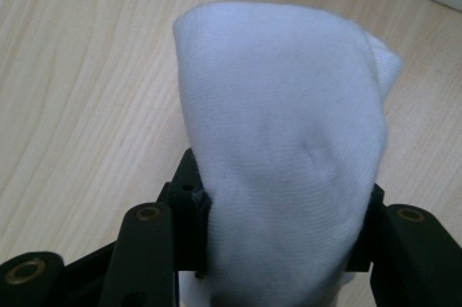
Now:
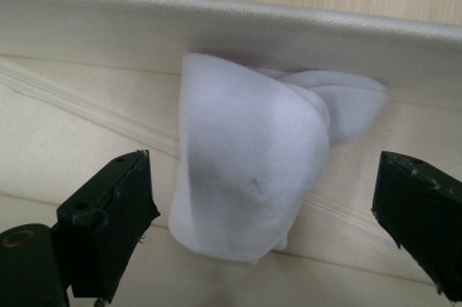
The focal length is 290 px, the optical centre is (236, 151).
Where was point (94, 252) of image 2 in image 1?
on the gripper
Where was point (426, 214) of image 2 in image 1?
on the gripper
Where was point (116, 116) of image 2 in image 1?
out of view
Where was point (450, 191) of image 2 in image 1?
on the gripper
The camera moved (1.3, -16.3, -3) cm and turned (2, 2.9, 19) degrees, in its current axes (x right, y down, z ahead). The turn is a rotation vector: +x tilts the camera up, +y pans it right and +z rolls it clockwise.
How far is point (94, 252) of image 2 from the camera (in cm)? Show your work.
In image 1: it moves with the camera, so can't triangulate
Depth ≈ 6.5 cm
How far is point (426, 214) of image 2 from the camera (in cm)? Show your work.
In image 1: it moves with the camera, so can't triangulate
Depth ≈ 7.5 cm
